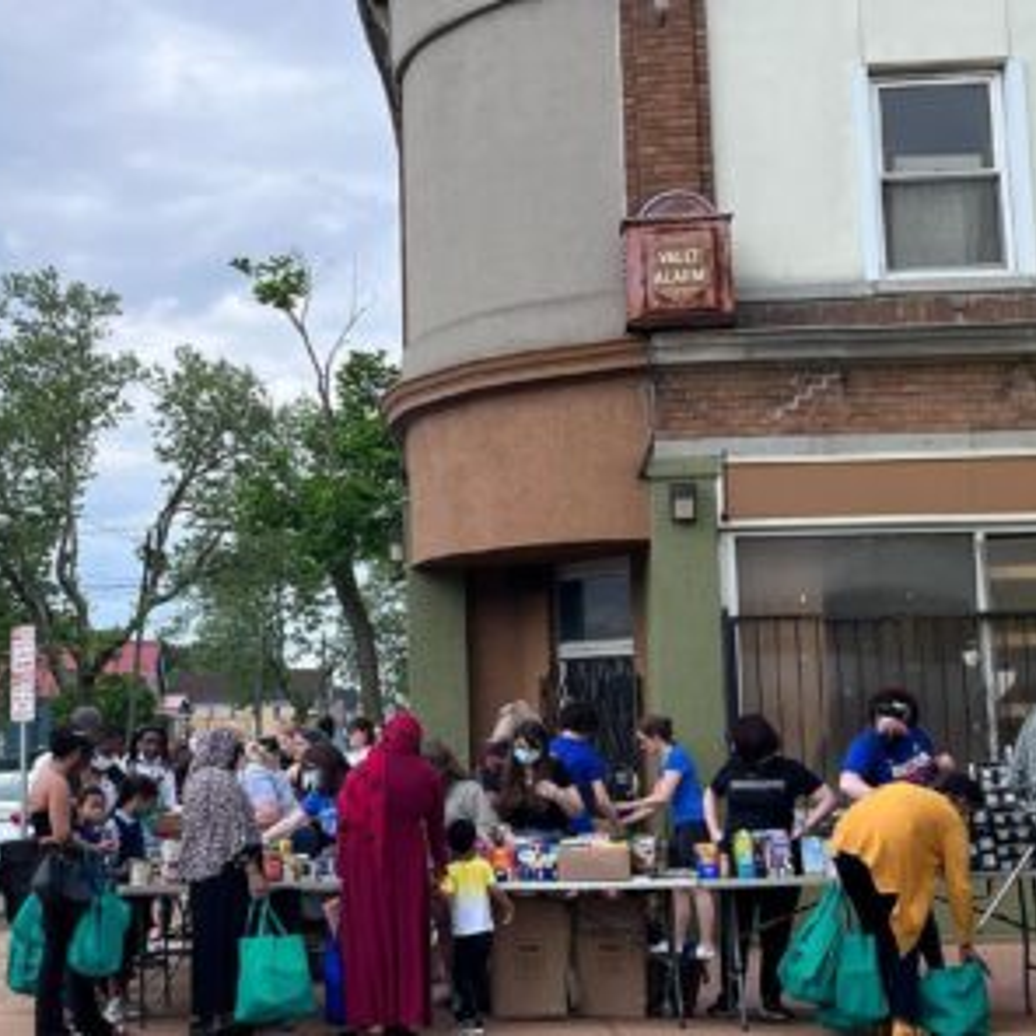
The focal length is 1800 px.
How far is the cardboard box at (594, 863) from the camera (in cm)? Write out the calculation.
Endpoints: (556, 862), (632, 862)
Actual size ≈ 42.6 cm
Size in pixels = 632 - 556 = 76 px
Distance from the camera = focal length * actual size / size in pixels = 1800 * 42.6 / 76 = 1008.9 cm
